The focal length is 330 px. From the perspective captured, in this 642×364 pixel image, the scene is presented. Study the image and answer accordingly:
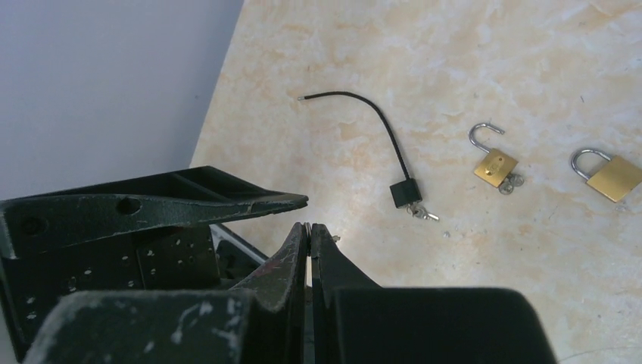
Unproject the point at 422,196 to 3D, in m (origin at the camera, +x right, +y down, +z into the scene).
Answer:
(0.132, 0.015, 0.427)

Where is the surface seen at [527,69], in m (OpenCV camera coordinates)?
(0.239, -0.133, 0.375)

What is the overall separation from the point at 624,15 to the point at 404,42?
0.23 m

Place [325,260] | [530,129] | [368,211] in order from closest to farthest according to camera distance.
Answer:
1. [325,260]
2. [530,129]
3. [368,211]

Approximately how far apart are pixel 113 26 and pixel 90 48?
2.09 inches

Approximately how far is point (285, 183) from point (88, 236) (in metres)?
0.41

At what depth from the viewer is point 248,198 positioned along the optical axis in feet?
0.55

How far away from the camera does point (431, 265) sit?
1.360 ft

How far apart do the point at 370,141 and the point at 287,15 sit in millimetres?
287

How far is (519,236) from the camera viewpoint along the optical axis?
0.37 m

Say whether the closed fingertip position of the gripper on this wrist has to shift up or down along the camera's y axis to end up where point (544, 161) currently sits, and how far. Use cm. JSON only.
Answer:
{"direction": "up", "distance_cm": 4.6}

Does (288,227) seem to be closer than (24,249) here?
No

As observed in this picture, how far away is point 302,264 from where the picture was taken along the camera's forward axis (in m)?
0.10

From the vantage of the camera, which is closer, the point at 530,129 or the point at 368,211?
the point at 530,129

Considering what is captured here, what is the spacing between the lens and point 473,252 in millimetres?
391

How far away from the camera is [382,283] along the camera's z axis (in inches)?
17.57

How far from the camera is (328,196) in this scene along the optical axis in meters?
0.50

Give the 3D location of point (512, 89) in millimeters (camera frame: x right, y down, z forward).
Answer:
(224, -111, 381)

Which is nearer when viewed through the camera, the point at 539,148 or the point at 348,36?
the point at 539,148

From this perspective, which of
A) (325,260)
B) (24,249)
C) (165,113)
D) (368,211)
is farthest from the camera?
(165,113)

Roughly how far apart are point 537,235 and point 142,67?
2.161 feet

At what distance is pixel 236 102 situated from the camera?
2.039ft

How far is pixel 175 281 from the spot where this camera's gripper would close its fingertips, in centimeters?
9.5

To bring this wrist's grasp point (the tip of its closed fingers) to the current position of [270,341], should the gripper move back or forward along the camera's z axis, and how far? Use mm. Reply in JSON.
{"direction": "back", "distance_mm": 104}

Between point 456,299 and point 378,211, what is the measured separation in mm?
430

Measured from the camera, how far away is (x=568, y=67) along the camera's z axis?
355 mm

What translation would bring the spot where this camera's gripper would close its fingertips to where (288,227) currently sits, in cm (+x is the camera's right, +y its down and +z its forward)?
(-4.9, 4.9, 38.7)
